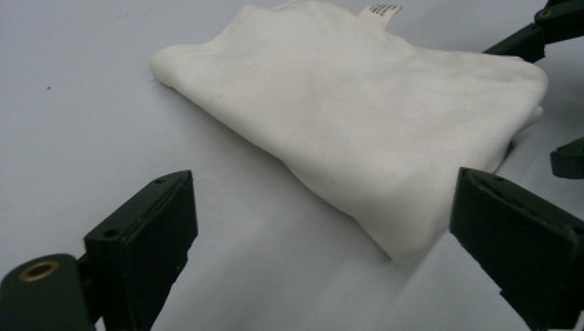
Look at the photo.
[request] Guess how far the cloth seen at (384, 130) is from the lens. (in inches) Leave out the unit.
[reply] 5.3
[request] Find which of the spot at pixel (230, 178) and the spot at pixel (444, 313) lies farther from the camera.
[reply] spot at pixel (230, 178)
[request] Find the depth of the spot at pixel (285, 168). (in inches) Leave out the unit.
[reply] 6.3
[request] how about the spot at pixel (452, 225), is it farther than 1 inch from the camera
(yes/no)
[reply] yes
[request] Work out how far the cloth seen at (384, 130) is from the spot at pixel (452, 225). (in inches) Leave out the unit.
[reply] 2.2
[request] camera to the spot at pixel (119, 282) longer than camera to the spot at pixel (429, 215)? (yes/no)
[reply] no
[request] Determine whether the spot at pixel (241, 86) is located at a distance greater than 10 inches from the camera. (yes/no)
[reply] no
